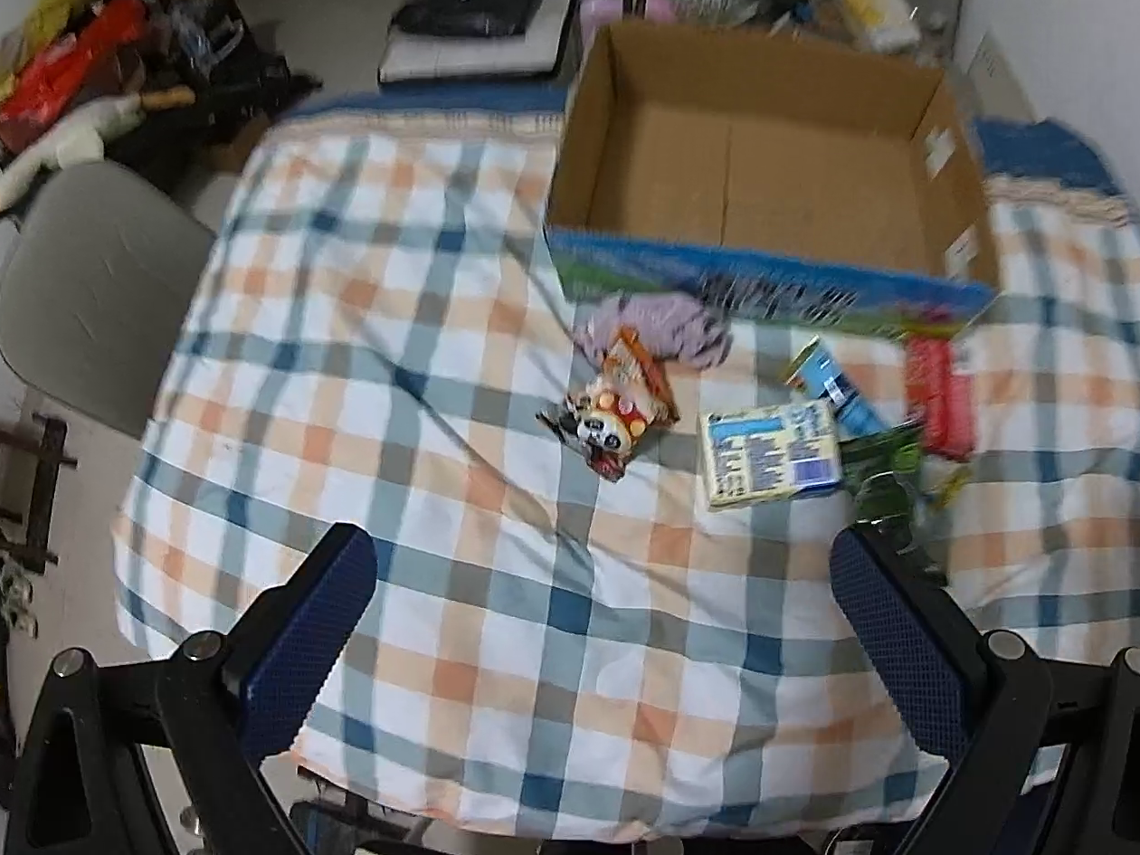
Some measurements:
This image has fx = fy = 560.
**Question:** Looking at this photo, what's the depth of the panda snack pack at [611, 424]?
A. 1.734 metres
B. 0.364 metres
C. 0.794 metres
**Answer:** B. 0.364 metres

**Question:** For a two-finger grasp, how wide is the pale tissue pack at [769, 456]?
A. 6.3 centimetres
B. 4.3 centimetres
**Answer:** A. 6.3 centimetres

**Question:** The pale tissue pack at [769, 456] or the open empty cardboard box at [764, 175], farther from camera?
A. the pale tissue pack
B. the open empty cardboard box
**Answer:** B. the open empty cardboard box

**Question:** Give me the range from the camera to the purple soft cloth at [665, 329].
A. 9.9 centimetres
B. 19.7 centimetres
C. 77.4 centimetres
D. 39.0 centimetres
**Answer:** D. 39.0 centimetres

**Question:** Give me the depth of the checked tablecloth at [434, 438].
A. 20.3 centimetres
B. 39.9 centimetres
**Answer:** B. 39.9 centimetres

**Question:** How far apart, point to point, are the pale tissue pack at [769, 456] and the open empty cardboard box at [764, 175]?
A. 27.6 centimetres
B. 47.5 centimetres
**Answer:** A. 27.6 centimetres

